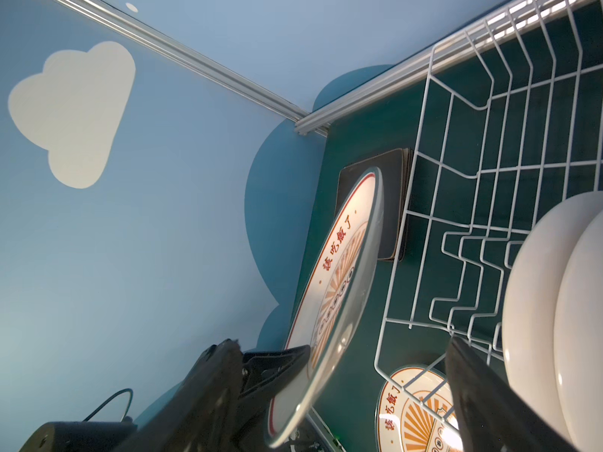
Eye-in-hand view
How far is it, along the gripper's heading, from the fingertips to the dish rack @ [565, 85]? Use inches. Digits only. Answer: 11.3
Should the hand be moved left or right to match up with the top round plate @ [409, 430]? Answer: right
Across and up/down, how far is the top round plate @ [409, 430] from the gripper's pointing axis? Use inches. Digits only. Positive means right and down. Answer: 4.5, 14.8
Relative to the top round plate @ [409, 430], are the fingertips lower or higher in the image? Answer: higher
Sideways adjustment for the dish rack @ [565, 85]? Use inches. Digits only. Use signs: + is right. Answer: 11.6
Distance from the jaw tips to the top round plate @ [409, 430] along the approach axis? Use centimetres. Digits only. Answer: 14.1
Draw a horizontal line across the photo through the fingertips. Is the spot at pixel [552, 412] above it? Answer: no
